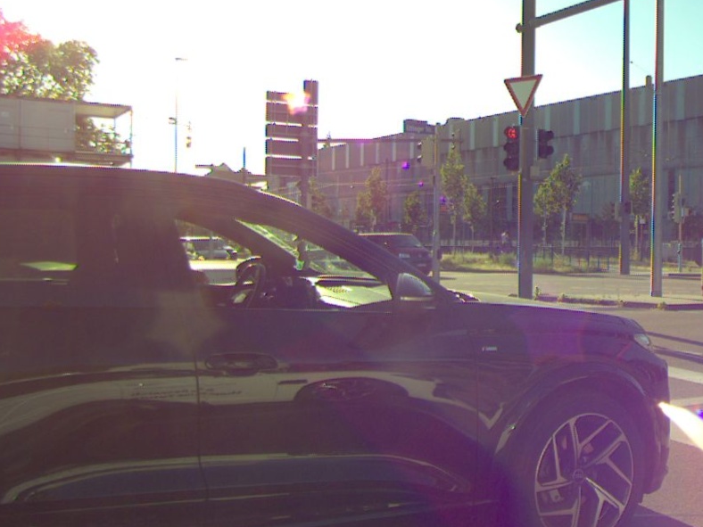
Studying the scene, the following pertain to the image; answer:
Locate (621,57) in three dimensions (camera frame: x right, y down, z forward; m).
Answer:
(12.47, -9.18, 39.01)

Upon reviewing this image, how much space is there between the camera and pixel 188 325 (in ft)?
16.1

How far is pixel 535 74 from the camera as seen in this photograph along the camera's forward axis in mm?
15720

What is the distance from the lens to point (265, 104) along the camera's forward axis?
3321 centimetres

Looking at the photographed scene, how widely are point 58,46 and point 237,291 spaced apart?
69908mm

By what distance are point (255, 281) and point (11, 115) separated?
4591 centimetres

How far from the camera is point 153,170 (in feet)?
11.2

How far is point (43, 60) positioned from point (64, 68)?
2178mm

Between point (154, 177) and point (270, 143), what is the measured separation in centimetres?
3030

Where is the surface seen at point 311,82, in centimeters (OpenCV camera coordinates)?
(-144, -663, 3375)

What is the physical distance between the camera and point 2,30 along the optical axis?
6987 centimetres

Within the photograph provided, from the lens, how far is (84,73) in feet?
227

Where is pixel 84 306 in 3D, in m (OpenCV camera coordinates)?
(-0.89, 0.13, 3.17)

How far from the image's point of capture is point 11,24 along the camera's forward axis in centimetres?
6964

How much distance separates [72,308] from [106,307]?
11cm

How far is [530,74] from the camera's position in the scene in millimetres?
15753

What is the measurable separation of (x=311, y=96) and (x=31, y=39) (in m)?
40.6

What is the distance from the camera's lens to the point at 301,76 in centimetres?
3369
